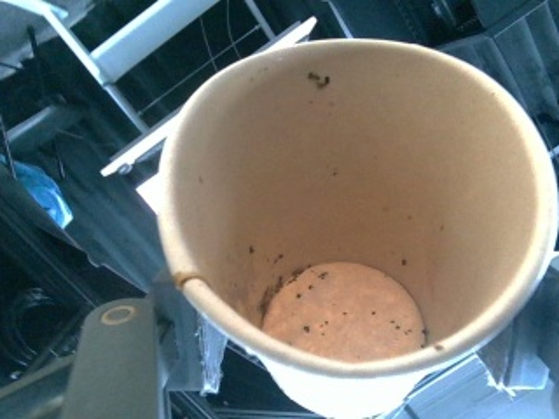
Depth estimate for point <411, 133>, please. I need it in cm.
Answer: 9.0 cm
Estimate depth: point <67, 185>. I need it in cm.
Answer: 214.0 cm
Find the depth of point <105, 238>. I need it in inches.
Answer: 90.0 in
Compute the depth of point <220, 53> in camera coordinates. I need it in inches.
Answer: 76.6 in
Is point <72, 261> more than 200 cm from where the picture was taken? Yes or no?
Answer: no
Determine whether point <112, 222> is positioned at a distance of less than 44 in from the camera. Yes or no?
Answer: no
